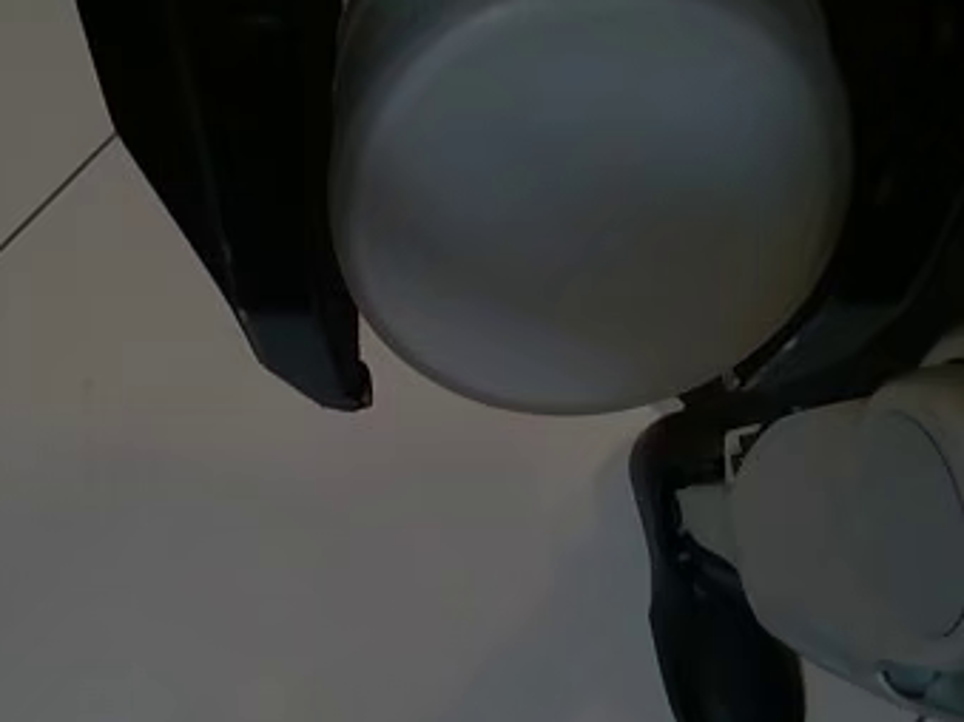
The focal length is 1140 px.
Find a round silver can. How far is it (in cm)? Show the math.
Location: (590, 123)
Endpoints: (336, 127), (848, 127)
Span in the image = 848 − 336 = 512 px
Real span ≈ 3.5 cm
Depth = focal length × real span / span in the image = 1140 × 3.5 / 512 = 7.8 cm
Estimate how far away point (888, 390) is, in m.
0.27
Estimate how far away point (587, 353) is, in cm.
9.1
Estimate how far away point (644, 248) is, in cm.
8.3
